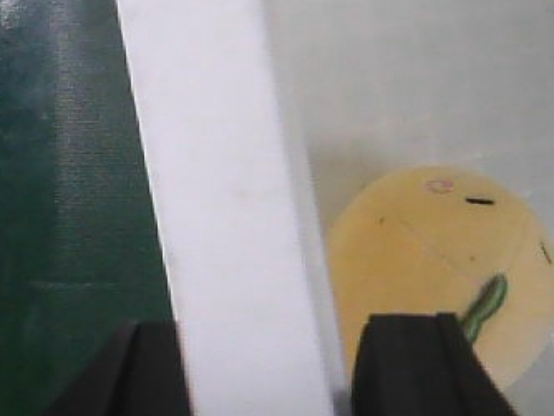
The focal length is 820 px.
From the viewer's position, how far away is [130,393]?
0.095 meters

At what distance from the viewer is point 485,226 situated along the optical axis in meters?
0.245

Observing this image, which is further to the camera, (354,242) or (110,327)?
(110,327)

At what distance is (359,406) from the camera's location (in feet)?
0.317

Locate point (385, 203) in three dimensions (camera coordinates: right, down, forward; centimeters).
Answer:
(3.4, -0.2, 25.6)

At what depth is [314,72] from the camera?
315 millimetres

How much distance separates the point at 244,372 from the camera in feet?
0.298

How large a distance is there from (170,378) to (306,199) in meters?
0.026

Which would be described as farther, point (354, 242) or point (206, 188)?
point (354, 242)

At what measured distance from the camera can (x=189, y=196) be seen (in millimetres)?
96

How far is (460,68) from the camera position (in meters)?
0.322

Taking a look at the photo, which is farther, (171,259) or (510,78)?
(510,78)

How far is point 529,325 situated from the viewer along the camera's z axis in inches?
9.90

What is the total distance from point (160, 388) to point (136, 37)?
0.136ft

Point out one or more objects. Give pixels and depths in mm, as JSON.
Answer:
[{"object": "yellow ball", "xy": [432, 254], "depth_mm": 238}]

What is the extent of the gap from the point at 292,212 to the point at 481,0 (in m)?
0.254

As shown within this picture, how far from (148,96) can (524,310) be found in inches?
7.12

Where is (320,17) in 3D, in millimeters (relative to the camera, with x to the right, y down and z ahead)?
(17, -74, 315)
